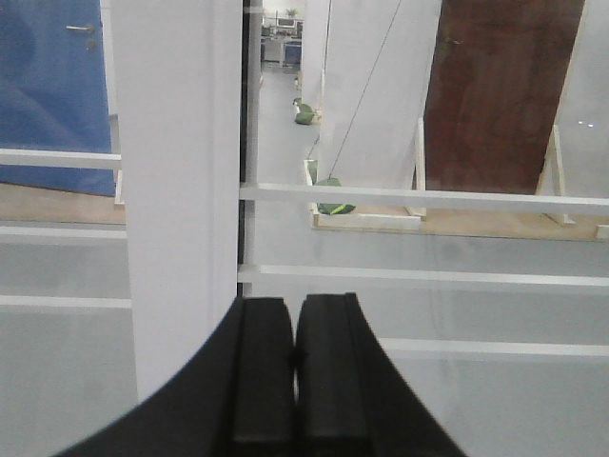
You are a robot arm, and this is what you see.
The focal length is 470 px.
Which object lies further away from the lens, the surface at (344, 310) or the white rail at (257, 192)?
The white rail at (257, 192)

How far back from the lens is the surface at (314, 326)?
9.9 cm

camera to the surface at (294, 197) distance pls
39.0 cm

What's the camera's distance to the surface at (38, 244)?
39.7 cm

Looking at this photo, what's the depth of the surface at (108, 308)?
42.2 cm

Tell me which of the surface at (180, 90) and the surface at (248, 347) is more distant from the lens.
The surface at (180, 90)

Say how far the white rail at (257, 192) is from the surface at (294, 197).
3.1 cm

